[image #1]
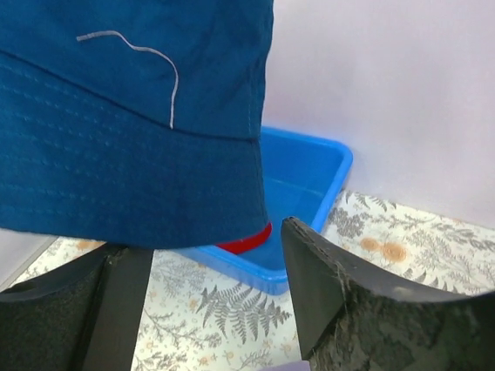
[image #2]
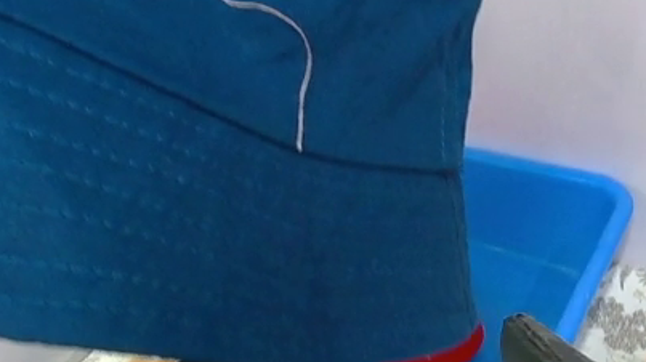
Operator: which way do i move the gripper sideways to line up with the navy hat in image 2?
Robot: Left
